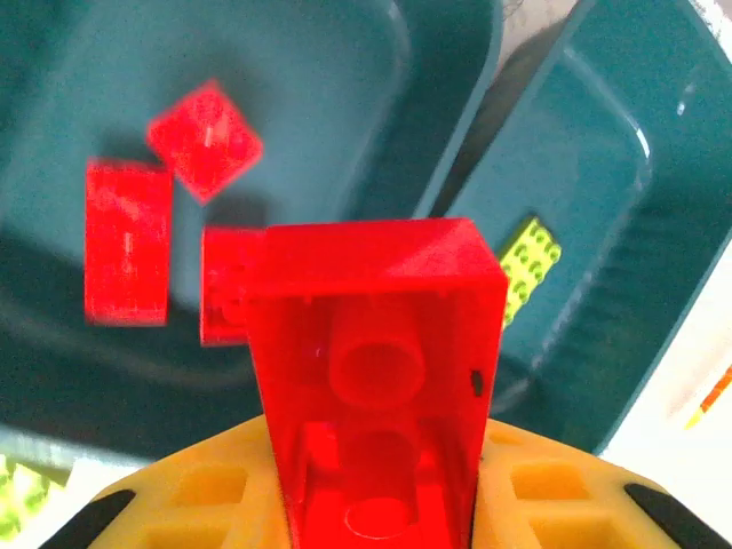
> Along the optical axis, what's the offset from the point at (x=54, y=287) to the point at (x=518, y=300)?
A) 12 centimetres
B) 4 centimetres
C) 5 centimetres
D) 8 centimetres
D
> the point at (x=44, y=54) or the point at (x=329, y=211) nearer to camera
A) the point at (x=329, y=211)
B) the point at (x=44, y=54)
B
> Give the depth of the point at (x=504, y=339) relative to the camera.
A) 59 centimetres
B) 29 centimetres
B
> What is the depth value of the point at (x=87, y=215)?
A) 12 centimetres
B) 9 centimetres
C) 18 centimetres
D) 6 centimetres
C
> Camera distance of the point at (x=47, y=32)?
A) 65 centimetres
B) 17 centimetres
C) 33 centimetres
B
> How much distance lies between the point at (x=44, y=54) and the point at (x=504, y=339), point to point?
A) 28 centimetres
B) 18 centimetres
A
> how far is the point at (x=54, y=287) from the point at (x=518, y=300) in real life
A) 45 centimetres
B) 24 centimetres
B
